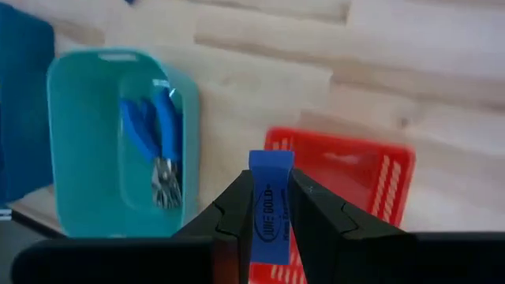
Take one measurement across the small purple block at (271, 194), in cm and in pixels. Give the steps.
Actual size ≈ 4.6 cm
Edges: (271, 151), (271, 264)
Apparent size = 264 − 151 = 113 px
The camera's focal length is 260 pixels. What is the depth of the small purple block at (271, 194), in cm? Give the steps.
Distance = focal length × actual size / apparent size = 260 × 4.6 / 113 = 10.6 cm
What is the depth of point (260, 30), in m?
0.262
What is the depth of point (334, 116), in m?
0.252
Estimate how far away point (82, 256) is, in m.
0.034
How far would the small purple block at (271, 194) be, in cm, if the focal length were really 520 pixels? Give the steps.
Distance = focal length × actual size / apparent size = 520 × 4.6 / 113 = 21.2 cm
